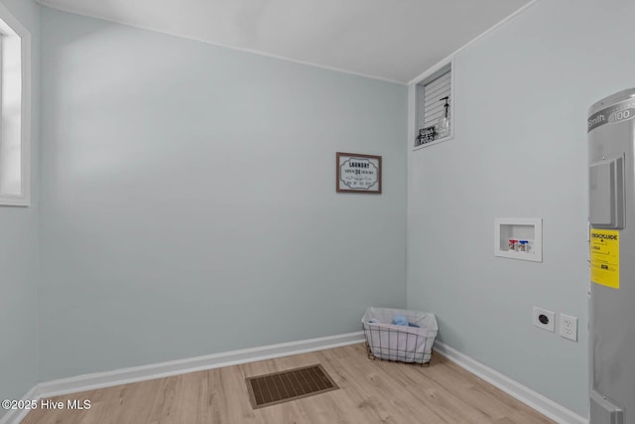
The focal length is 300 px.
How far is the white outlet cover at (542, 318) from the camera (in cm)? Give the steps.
Opposite edges: (534, 307), (554, 332)
Physical size ≈ 17.3 cm
Apparent size = √((554 - 534)² + (332 - 307)²) = 32 px
Distance = focal length · physical size / apparent size = 300 · 17.3 / 32 = 162.2 cm
